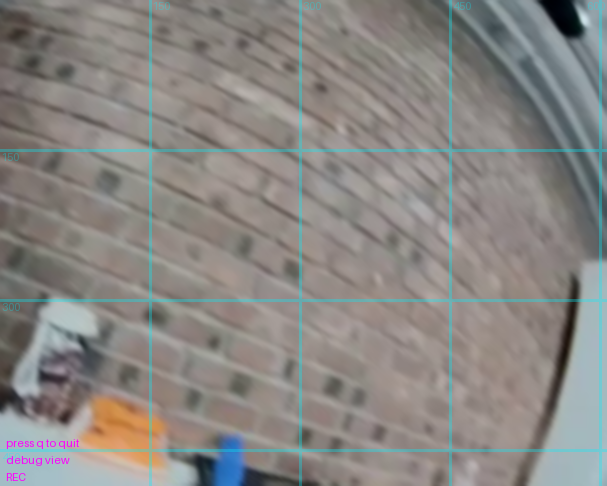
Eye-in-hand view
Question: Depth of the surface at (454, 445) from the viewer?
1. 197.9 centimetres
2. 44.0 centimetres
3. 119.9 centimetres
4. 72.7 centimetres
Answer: 4. 72.7 centimetres

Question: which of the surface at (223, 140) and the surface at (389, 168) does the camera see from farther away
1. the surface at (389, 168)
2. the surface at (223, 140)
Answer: 1. the surface at (389, 168)

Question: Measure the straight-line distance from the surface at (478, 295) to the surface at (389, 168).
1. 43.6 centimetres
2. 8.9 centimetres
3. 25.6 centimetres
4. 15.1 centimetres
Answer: 1. 43.6 centimetres

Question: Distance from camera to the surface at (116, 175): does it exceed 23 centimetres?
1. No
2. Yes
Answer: 2. Yes

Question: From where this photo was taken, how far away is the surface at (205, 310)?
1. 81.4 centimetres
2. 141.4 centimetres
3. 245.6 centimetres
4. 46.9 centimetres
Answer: 4. 46.9 centimetres

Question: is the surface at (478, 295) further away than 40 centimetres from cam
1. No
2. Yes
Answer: 2. Yes

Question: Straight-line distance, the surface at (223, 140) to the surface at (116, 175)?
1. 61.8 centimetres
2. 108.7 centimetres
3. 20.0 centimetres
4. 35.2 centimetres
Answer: 3. 20.0 centimetres

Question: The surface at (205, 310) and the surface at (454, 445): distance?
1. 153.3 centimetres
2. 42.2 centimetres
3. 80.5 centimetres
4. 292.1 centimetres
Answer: 3. 80.5 centimetres

